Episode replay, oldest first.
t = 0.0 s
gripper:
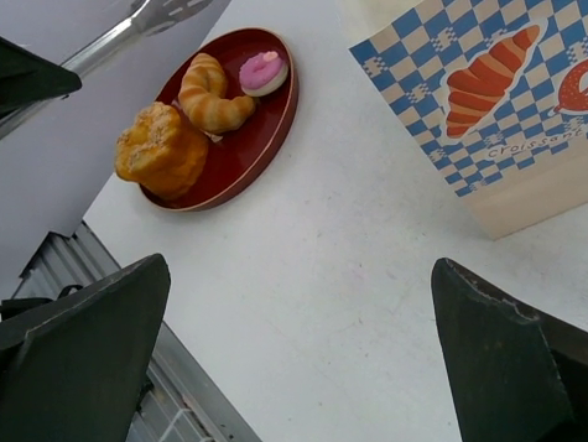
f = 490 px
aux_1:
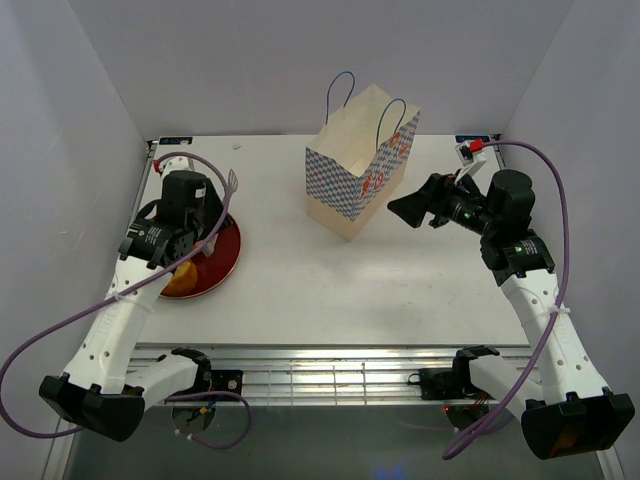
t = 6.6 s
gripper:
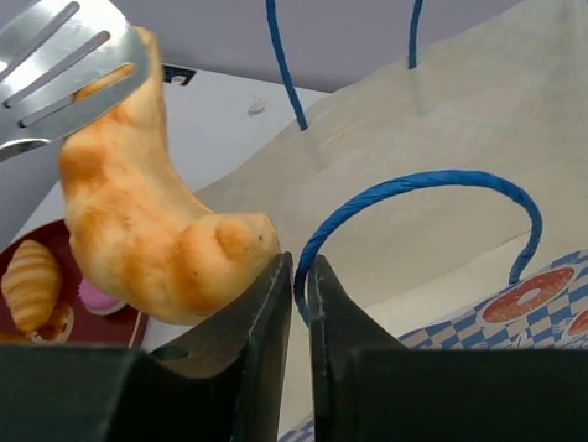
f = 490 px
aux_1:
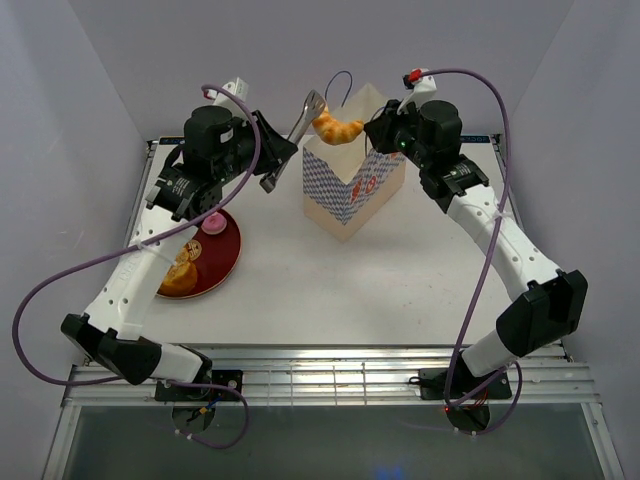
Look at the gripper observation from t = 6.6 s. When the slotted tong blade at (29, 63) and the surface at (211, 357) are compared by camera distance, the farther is the slotted tong blade at (29, 63).
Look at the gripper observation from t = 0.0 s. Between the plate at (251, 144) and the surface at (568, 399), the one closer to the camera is the surface at (568, 399).
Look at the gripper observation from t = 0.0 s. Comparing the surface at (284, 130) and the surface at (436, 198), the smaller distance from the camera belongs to the surface at (436, 198).
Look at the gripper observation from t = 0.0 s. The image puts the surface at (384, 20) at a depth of 21.8 cm.
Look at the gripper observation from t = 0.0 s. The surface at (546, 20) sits 23.6 cm from the camera.
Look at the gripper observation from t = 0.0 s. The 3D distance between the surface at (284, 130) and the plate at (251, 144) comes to 6.0 cm.
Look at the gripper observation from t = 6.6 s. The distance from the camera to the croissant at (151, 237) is 15.4 cm.
